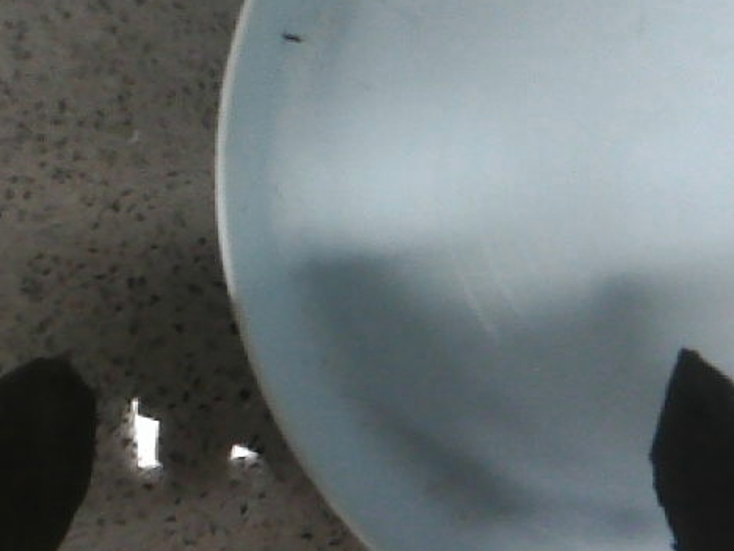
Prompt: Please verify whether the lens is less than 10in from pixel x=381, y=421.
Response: yes

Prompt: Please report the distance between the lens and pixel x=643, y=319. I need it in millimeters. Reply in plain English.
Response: The depth of pixel x=643, y=319 is 152mm.

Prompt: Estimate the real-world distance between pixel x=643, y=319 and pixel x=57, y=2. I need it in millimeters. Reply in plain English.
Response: The actual distance between pixel x=643, y=319 and pixel x=57, y=2 is close to 134mm.

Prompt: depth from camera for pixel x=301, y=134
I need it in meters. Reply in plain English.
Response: The estimated depth of pixel x=301, y=134 from the camera is 0.150m.

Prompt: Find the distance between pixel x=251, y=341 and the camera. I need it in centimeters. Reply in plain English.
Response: The depth of pixel x=251, y=341 is 14.5cm.

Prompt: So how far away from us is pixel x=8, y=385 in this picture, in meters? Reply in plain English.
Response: Measured from the camera, pixel x=8, y=385 is 0.085m away.

